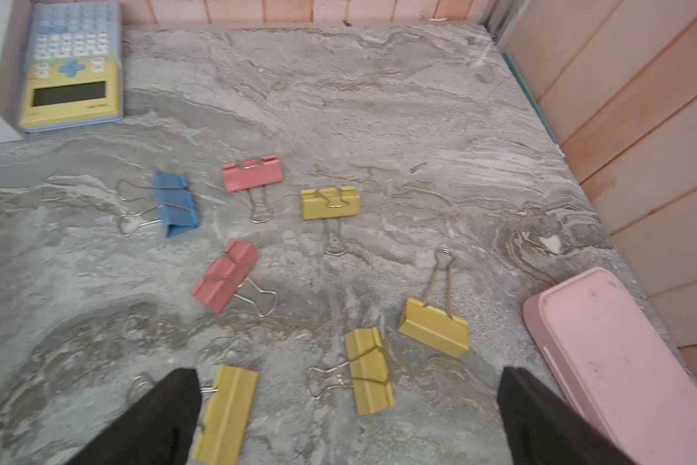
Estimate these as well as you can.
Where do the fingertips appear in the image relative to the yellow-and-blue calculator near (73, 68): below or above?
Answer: The fingertips appear below the yellow-and-blue calculator near (73, 68) in the image.
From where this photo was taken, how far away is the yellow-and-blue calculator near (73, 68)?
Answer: Relative to the camera, the yellow-and-blue calculator near (73, 68) sits at a depth of 0.322 metres.
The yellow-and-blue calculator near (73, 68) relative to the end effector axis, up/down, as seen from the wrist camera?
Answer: The vertical component of the yellow-and-blue calculator near (73, 68)'s offset from the gripper axis, in the wrist image, is 0.048 metres up.
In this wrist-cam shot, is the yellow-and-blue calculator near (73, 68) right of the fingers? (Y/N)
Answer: N.
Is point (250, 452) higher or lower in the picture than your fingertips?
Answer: In the picture, point (250, 452) appears lower than the fingertips.
